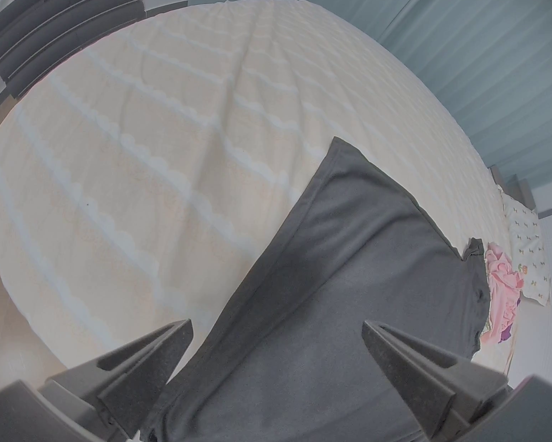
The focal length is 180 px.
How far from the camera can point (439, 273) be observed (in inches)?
9.70

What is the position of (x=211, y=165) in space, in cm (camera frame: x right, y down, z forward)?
(-6.6, -5.8, 18.2)

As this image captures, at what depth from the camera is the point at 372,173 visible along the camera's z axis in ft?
0.804

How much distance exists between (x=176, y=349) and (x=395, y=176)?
0.356m

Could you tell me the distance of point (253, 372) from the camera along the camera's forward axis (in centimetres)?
13.2

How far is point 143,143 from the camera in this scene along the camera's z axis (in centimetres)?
16.9

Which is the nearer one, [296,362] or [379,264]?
[296,362]

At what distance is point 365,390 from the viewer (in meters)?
0.152

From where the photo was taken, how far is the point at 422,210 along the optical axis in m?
0.271

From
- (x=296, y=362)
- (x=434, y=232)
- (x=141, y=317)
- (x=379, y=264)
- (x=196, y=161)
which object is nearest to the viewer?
(x=141, y=317)

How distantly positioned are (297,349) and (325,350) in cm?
3.2

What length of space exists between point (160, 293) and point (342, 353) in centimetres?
18.8

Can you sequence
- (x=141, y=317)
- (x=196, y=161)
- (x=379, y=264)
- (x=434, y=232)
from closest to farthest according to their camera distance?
(x=141, y=317) < (x=196, y=161) < (x=379, y=264) < (x=434, y=232)

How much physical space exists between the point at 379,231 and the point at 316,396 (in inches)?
8.10

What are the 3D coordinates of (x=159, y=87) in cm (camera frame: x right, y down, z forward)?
(-15.8, -18.5, 19.7)

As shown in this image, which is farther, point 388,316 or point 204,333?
point 388,316

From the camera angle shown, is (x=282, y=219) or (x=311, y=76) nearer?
(x=282, y=219)

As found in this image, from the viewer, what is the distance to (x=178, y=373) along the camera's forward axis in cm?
11.6

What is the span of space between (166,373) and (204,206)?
13.7cm

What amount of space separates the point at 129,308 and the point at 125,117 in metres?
0.215

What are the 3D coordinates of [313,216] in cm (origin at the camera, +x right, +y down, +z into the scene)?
(3.9, -0.5, 19.3)

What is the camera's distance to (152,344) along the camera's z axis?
57mm

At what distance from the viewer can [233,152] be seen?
7.70 inches
